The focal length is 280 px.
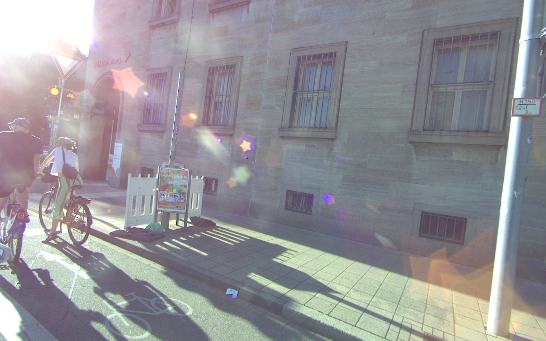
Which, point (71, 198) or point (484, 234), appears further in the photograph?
point (484, 234)

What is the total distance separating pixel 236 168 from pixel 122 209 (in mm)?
3379

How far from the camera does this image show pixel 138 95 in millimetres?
11622

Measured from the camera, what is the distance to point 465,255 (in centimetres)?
561

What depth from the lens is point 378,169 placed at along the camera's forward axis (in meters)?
6.56

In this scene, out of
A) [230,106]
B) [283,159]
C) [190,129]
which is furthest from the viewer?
[190,129]

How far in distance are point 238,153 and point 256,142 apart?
0.72m

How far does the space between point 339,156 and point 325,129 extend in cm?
75

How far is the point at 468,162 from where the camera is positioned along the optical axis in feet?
18.6

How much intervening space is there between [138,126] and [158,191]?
6.73 m

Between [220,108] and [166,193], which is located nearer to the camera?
[166,193]

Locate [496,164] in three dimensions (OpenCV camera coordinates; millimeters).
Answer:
(4307, -258, 5445)

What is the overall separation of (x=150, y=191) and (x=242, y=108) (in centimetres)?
417

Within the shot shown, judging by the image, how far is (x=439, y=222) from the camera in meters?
6.02

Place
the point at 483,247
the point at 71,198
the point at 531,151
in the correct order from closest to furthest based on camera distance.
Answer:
the point at 531,151, the point at 71,198, the point at 483,247

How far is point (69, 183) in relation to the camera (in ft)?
15.4

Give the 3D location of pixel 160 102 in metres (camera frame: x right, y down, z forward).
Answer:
(-4.52, -2.87, 11.11)

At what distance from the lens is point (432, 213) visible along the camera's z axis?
6092 millimetres

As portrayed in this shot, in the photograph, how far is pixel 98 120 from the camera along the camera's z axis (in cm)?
1389

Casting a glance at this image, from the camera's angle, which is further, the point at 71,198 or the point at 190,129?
the point at 190,129

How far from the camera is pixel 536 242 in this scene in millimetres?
5030

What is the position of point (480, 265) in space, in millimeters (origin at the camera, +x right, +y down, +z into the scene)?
(4009, 1639, 5453)

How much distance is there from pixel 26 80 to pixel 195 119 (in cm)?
3783
